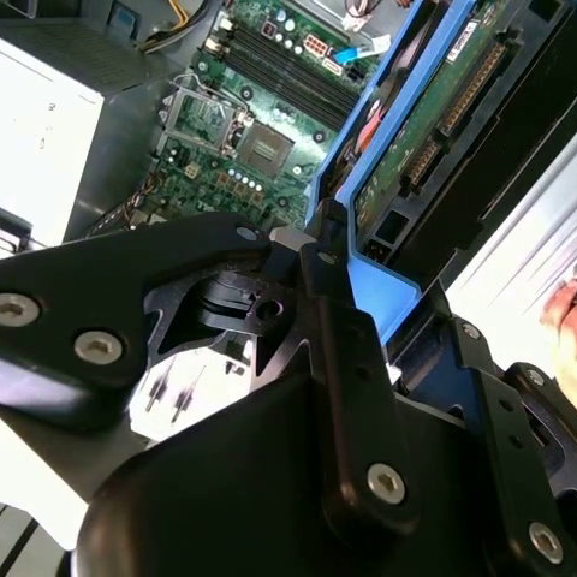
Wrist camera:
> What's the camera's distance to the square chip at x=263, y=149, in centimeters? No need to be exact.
45 centimeters
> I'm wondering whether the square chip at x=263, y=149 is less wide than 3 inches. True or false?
true
